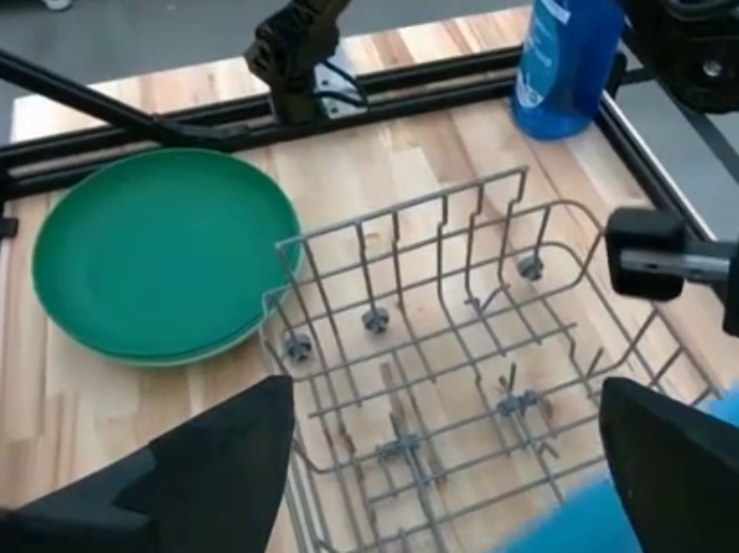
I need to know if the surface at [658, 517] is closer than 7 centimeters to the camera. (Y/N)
N
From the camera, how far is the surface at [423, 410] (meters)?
Approx. 0.526 meters
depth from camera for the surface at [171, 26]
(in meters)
Approx. 2.261 meters
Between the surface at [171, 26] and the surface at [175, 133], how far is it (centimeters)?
Approx. 182.8 centimeters
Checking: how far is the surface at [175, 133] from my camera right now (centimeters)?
Approx. 69.4 centimeters
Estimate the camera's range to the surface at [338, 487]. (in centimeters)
Approx. 49.1 centimeters
